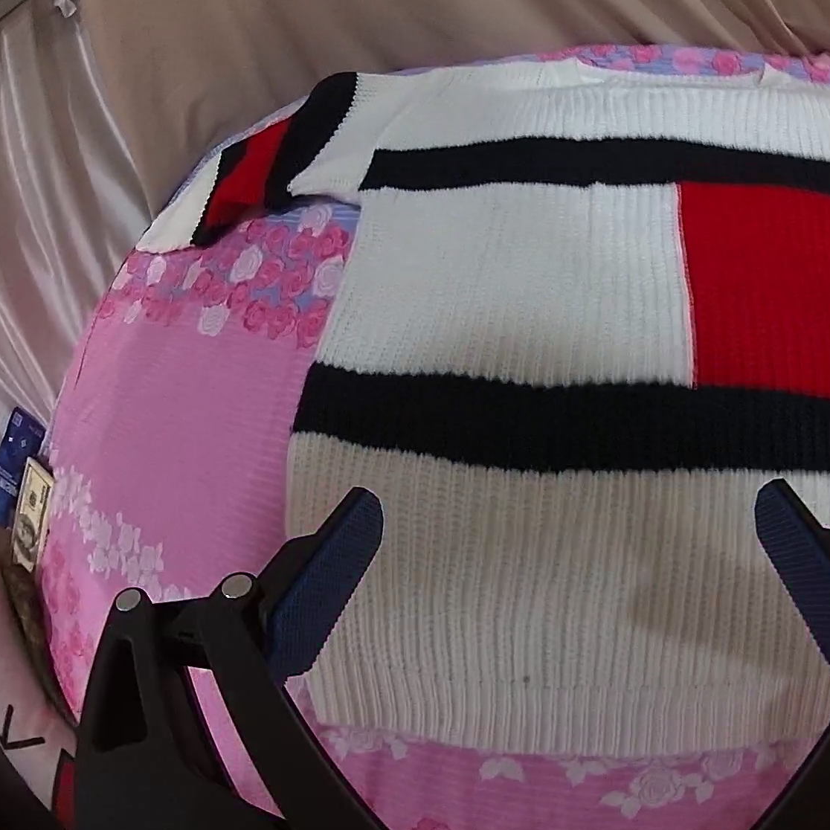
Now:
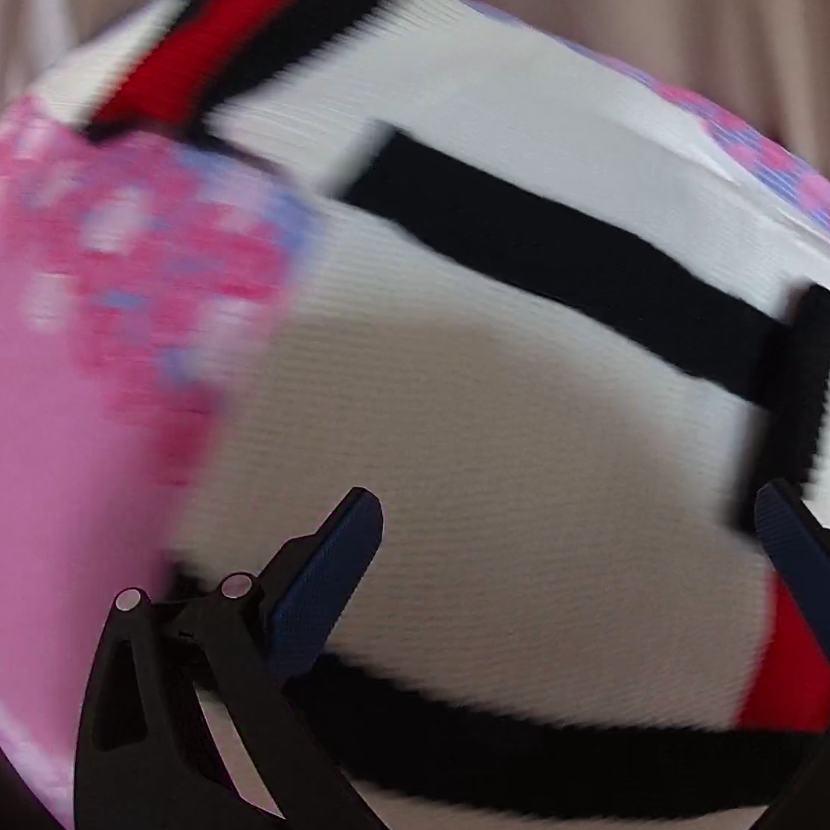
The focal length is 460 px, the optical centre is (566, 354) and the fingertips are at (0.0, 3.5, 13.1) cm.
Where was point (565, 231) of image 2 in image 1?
[496, 152]
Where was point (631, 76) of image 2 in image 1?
[520, 60]
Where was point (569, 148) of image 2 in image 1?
[482, 116]
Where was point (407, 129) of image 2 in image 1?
[386, 148]
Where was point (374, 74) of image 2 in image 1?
[360, 131]
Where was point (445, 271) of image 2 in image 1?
[436, 197]
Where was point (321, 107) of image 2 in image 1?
[340, 158]
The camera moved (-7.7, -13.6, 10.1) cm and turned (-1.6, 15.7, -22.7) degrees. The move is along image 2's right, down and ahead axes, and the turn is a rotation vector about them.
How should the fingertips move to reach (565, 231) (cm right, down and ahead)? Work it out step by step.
Match in image 1: (496, 152)
Lens distortion: too large to triangulate
Estimated depth ~ 19.6 cm
Right of the camera ~ -0.1 cm
Down from the camera ~ -5.4 cm
From the fingertips = (right, down, depth) - fingertips = (-0.1, -5.4, 19.6) - (0.0, 3.5, 13.1) = (-0.1, -8.9, 6.5) cm
Is that point where the fingertips would close? no
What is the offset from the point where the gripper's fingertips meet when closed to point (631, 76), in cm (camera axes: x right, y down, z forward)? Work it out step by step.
Match in image 1: (520, 60)
Lens distortion: noticeable, but triangulation still works here
Corrected for the turn = (520, 60) rotated by (1.6, -15.7, 22.7) degrees = (517, 12)
Shift in x = 517 - 631 = -114 px
Pixels from centre = 517 - 566 = -49 px
Depth = (focal length * move right - pixels from centre * move ahead) / shift = (460 * (-7.7) - (-49) * 10.1) / (-114) = (-3542 - (-494.9)) / (-114) = -3047.1 / (-114) = 26.7 cm
Right of the camera ~ 4.4 cm
Down from the camera ~ -18.8 cm
From the fingertips = (right, down, depth) - fingertips = (4.4, -18.8, 26.7) - (0.0, 3.5, 13.1) = (4.4, -22.3, 13.6) cm
Is that point where the fingertips would close? no
